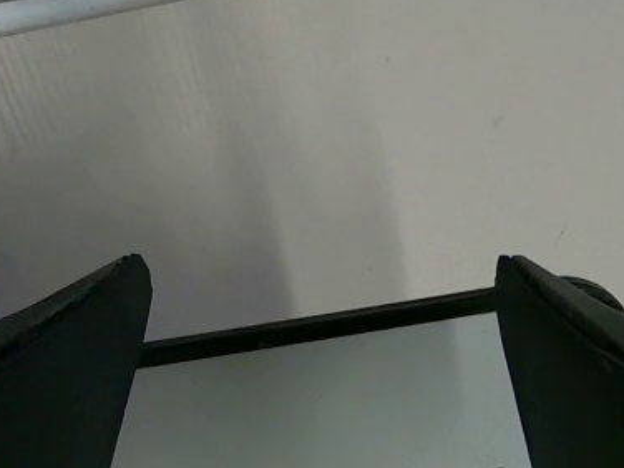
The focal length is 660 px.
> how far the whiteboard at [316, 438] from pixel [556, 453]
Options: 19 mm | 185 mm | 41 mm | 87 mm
87 mm
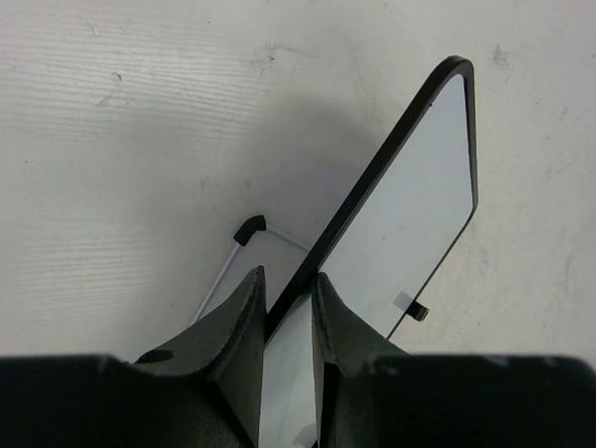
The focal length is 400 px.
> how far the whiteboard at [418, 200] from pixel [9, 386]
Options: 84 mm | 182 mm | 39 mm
182 mm
